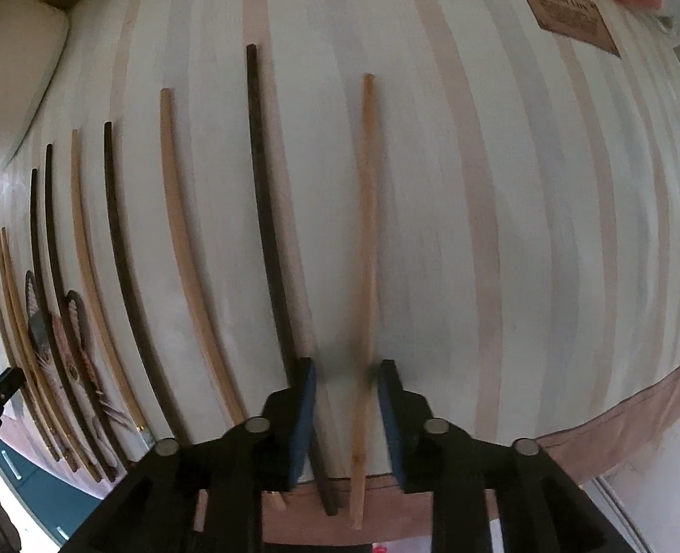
> Camera distance of pixel x=194, y=259 in inches? Roughly is fine. Digits only.
4
> Is the distance from the camera to pixel x=286, y=258 smaller than the distance from the camera to pixel x=371, y=530? True or false?
True
> Please identify which of pixel x=384, y=330 and pixel x=435, y=449 is nearest the camera.
pixel x=435, y=449
